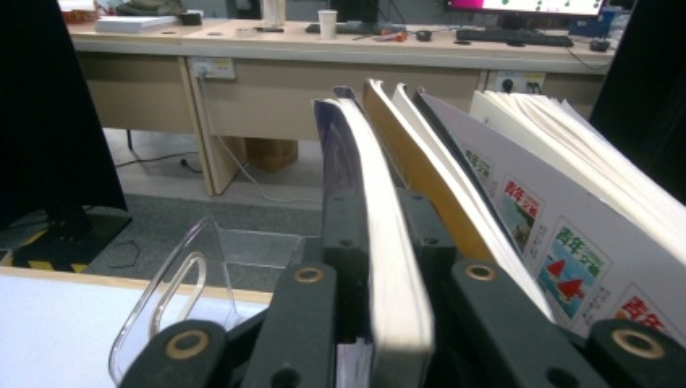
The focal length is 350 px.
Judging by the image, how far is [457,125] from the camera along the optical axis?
0.594 ft

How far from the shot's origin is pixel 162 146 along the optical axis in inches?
87.69

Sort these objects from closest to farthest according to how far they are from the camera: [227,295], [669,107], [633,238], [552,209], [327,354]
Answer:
[327,354] → [633,238] → [552,209] → [227,295] → [669,107]

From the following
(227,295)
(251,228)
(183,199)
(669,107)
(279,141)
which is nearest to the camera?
(227,295)

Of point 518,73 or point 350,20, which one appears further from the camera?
point 350,20

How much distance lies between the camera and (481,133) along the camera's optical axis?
16.5 cm

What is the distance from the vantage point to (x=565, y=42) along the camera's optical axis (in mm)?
1356

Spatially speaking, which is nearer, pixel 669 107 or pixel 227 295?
pixel 227 295

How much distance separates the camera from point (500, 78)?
132.2 cm

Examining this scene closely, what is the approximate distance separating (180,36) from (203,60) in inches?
4.95

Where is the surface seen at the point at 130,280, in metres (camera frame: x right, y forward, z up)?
(-0.273, 0.448, -0.110)

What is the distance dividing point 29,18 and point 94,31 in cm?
46.3

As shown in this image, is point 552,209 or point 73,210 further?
point 73,210

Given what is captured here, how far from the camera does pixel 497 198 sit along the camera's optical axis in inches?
6.46

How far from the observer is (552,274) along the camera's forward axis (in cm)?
13.5

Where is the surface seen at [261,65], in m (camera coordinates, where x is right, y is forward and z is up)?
(-0.326, 1.401, 0.517)

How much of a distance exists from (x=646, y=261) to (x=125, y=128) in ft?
6.340

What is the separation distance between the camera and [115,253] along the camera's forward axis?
1.412m

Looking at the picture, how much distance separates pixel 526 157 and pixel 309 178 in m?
1.849

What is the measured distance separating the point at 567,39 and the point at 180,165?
2000mm

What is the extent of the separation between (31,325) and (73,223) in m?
1.282

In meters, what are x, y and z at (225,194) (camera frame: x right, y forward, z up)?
(-0.596, 1.791, 0.000)

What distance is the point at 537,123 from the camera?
6.60 inches
